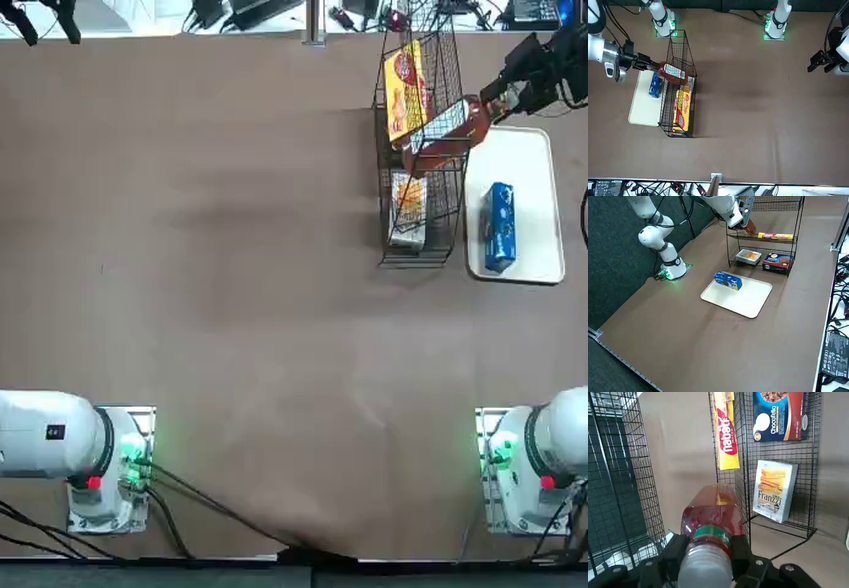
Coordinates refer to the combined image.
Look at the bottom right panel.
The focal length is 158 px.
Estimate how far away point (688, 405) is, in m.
0.687
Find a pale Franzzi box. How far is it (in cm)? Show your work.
Location: (775, 490)
Endpoints: (769, 518), (778, 461)
Apparent size = sqrt((778 - 769)^2 + (518 - 461)^2) = 58 px
Physical size: about 15.8 cm
Depth = focal length * physical size / apparent size = 158 * 15.8 / 58 = 43.0 cm
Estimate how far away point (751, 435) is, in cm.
46.4
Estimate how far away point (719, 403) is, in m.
0.267
